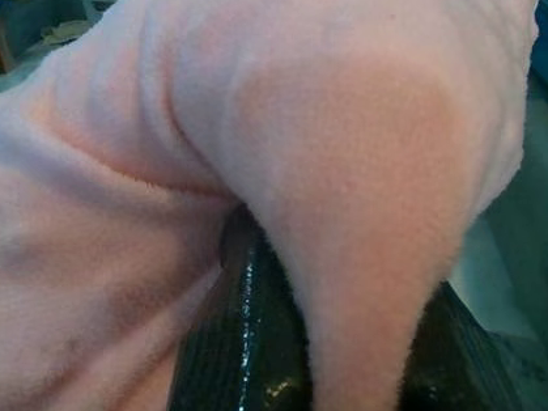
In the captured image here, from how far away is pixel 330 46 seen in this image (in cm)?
6.4

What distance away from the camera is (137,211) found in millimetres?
98

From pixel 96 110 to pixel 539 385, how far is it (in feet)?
3.886

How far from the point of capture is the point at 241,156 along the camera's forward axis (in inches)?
2.76

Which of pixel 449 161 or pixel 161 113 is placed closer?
pixel 449 161

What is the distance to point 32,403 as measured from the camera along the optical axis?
3.75 inches

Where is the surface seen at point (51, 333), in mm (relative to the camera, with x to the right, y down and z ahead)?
(-40, 23, 97)

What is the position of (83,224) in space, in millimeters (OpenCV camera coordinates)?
(-35, 3, 99)

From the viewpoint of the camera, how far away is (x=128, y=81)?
0.094m

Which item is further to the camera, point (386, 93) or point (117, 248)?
point (117, 248)

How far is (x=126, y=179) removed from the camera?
0.097m

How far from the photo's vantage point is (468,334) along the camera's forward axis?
61 millimetres

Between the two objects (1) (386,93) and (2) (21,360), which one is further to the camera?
(2) (21,360)

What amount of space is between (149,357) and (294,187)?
0.052m

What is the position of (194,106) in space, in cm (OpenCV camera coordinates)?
(-1.2, -1.5, 8.1)

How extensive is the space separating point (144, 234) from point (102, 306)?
0.050ft

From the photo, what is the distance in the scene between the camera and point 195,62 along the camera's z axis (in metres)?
0.080

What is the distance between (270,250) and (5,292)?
2.30 inches

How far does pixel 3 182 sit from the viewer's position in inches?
4.07

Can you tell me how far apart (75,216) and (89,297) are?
0.015 meters
